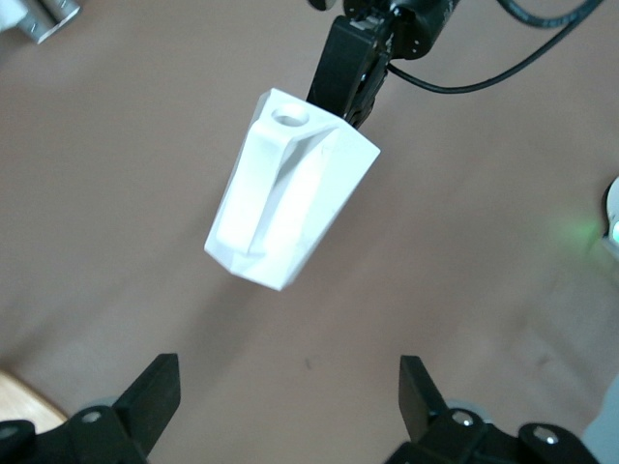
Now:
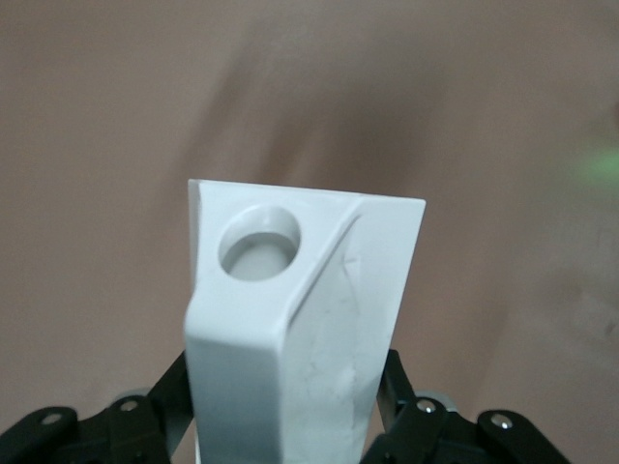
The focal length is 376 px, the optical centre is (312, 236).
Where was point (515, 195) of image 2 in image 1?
[491, 230]
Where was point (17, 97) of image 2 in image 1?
[126, 56]
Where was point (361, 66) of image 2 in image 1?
[390, 95]
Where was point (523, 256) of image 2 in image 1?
[485, 281]
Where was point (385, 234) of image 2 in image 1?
[349, 181]
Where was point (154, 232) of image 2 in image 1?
[197, 181]
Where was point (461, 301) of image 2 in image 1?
[424, 302]
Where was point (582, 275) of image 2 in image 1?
[532, 311]
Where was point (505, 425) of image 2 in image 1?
on the gripper
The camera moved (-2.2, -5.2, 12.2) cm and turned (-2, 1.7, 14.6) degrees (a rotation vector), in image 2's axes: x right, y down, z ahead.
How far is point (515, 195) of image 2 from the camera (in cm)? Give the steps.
In image 1: (491, 230)
Lens distortion: small
With the camera's turn undone = (491, 230) rotated by (2, -1.7, -14.6) degrees = (469, 174)
Parallax in x = 469 - 515 = -46 px
Pixels from centre = 469 - 312 = 157 px
Depth = (focal length * move right - pixels from centre * move ahead) / parallax = (376 * (-2.2) - 157 * 12.2) / (-46) = (-827.2 - 1915.4) / (-46) = -2742.6 / (-46) = 59.6 cm
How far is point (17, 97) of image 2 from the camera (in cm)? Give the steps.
In image 1: (126, 56)
Lens distortion: small
With the camera's turn undone = (126, 56) rotated by (2, -1.7, -14.6) degrees = (66, 93)
Parallax in x = 66 - 17 = 49 px
Pixels from centre = 66 - 312 = -246 px
Depth = (focal length * move right - pixels from centre * move ahead) / parallax = (376 * (-2.2) - (-246) * 12.2) / 49 = (-827.2 - (-3001.2)) / 49 = 2174 / 49 = 44.4 cm
